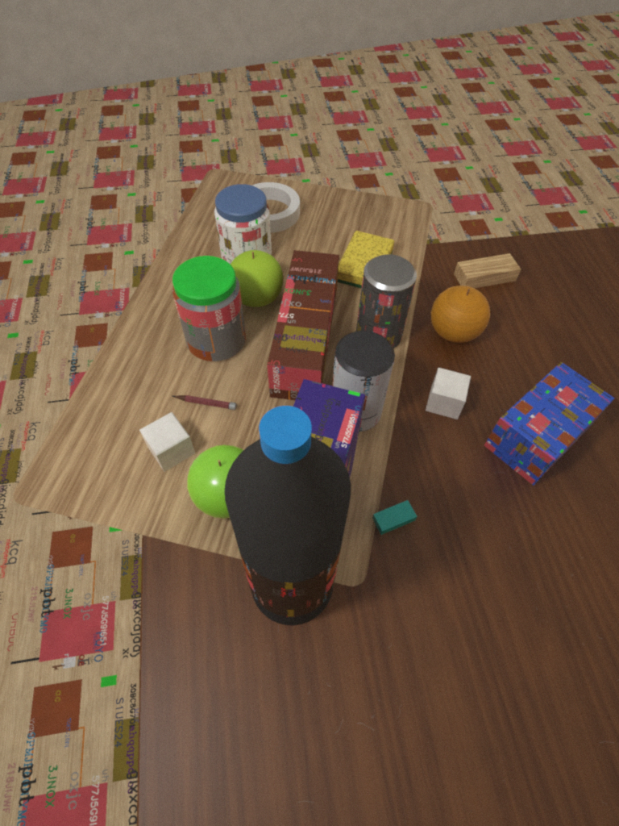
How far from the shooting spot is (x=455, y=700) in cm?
49.9

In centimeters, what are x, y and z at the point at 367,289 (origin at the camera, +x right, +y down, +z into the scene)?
(7.3, -15.4, 65.3)

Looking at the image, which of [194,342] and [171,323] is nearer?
[194,342]

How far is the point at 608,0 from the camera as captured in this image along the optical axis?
3.060 m

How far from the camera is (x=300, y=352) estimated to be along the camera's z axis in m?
0.642

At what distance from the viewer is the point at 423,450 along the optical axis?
2.131ft

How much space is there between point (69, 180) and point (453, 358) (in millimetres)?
2003

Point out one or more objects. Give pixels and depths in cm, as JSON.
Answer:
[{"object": "box", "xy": [303, 323], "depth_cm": 66.8}]

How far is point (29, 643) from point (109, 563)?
226mm

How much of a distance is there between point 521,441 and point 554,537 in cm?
11.3

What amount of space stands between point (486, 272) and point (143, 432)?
1.804 ft

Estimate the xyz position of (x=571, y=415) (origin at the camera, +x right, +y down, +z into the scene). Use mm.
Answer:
(302, 3, 604)

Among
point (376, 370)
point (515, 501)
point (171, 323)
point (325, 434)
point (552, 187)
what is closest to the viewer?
point (325, 434)

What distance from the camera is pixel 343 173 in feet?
7.113

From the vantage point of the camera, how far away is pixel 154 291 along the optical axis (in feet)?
2.608

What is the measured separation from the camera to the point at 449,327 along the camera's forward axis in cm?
70.4

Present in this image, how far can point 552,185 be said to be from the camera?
214.0 centimetres

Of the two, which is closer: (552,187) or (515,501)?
(515,501)
